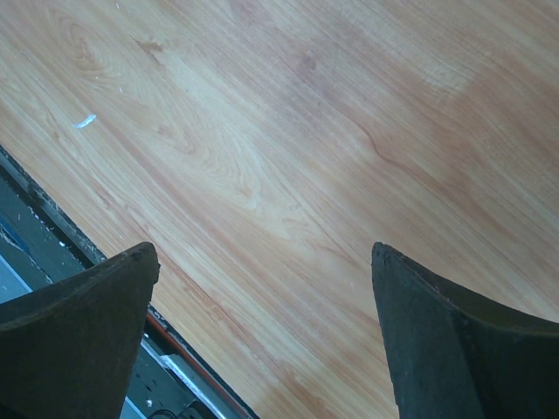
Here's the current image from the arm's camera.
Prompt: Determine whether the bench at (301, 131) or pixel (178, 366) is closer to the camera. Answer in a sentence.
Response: Between the bench at (301, 131) and pixel (178, 366), the one more in the foreground is the bench at (301, 131).

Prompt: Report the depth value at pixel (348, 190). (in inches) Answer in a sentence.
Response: The estimated depth of pixel (348, 190) from the camera is 8.2 inches.

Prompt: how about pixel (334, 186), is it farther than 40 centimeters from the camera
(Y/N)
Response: N

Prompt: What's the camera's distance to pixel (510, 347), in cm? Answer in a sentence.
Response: In this image, the depth of pixel (510, 347) is roughly 5.9 centimeters.

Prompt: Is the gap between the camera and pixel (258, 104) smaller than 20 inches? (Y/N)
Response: Y

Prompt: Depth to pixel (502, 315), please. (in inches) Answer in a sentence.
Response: Pixel (502, 315) has a depth from the camera of 3.0 inches.

